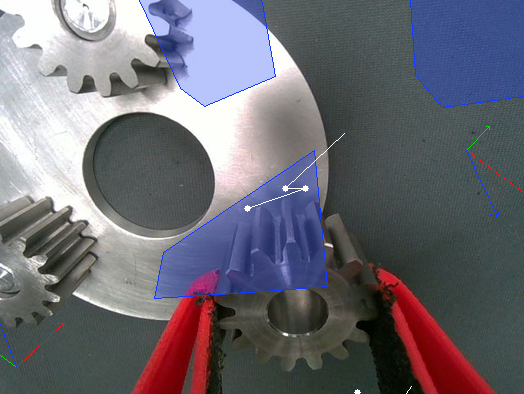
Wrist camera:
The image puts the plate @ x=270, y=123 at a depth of 10.9 cm.
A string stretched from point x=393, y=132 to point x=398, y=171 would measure 1.5 cm.
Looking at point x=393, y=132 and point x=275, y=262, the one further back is point x=393, y=132.
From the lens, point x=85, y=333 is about 15.3 cm away.
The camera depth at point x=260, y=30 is 9.8 cm.
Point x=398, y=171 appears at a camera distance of 12.2 cm.
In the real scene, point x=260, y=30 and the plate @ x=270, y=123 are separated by 2.9 cm, point to point.
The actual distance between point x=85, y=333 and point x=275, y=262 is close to 12.8 cm.
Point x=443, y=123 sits 11.5 cm from the camera.
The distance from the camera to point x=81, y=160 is 11.4 cm.
